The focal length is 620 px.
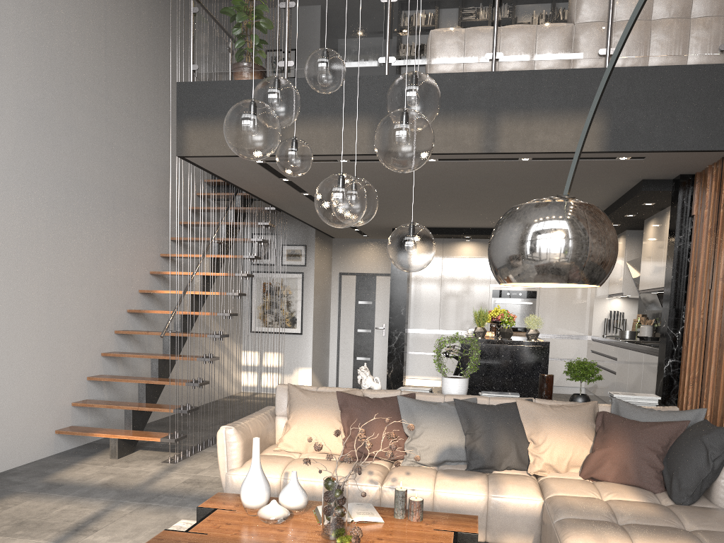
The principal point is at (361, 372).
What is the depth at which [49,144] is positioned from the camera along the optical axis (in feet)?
17.7

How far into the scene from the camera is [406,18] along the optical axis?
15.9 feet

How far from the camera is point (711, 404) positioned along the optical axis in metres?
4.64

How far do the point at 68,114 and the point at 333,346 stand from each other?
617 centimetres

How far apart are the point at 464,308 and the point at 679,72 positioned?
17.3ft

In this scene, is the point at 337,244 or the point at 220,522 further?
the point at 337,244

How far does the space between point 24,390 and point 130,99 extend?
3.36 m

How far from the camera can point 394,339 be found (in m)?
9.46

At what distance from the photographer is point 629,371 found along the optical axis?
6687 millimetres

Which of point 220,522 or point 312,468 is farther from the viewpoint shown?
point 312,468

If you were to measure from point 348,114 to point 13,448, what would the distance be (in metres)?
3.89

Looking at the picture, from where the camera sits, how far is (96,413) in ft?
20.6

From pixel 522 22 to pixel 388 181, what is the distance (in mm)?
1772

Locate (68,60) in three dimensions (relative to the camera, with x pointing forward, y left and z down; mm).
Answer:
(5587, 2646, -2815)

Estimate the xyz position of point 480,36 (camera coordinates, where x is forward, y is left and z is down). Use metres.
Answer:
(4.76, -0.91, -2.59)

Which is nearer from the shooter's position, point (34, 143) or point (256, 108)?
point (256, 108)

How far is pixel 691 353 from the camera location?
506cm

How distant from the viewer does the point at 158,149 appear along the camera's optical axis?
7206mm

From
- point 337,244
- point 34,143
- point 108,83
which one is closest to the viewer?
point 34,143

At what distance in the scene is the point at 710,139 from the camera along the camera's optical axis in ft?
14.7

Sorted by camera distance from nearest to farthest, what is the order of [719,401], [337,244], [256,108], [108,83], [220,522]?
1. [256,108]
2. [220,522]
3. [719,401]
4. [108,83]
5. [337,244]

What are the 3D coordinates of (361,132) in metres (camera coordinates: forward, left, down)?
(4.91, 0.00, -1.90)

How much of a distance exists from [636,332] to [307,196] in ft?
15.5
